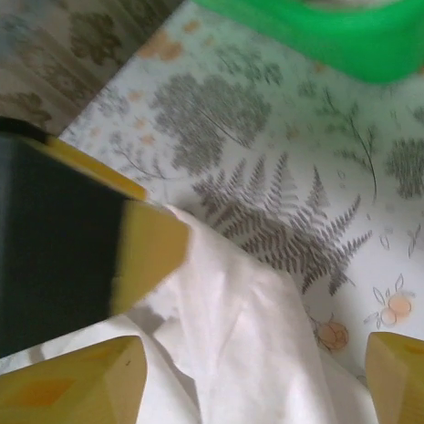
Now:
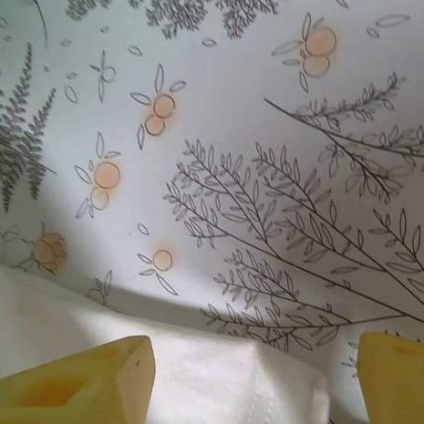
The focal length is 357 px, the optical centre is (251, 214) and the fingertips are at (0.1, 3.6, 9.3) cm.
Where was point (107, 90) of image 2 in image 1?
[415, 252]
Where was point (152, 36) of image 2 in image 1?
out of view
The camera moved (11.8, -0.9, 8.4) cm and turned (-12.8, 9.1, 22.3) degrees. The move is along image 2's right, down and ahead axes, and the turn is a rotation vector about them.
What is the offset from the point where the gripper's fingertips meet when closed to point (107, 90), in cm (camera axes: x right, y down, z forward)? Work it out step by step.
In image 1: (415, 252)
Lens distortion: small
With the camera's turn undone = (415, 252) rotated by (12.8, -9.1, -22.3) degrees = (341, 122)
Shift in x = 341 - 107 = 234 px
Pixels from centre = 341 - 251 = 90 px
Depth = (focal length × move right - pixels from centre × move ahead) / shift = (357 × 11.8 - 90 × 8.4) / 234 = (4212.6 - 756) / 234 = 3456.6 / 234 = 14.8 cm
Right of the camera = (x - centre x) × depth / focal length = (107 - 251) × 14.8 / 357 = -6.0 cm
Down from the camera = (y - centre y) × depth / focal length = (90 - 214) × 14.8 / 357 = -5.1 cm
From the fingertips = (right, down, depth) - fingertips = (-6.0, -5.1, 14.8) - (0.1, 3.6, 9.3) = (-6.1, -8.7, 5.5) cm
Between the fingers? no
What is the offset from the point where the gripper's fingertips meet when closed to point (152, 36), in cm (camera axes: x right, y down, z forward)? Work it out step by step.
In image 1: out of view, so can't triangulate
Estimated depth ≈ 13.9 cm
Right of the camera = (x - centre x) × depth / focal length = (152 - 251) × 13.9 / 357 = -3.9 cm
Down from the camera = (y - centre y) × depth / focal length = (36 - 214) × 13.9 / 357 = -6.9 cm
From the fingertips = (right, down, depth) - fingertips = (-3.9, -6.9, 13.9) - (0.1, 3.6, 9.3) = (-4.0, -10.5, 4.6) cm
Between the fingers? no
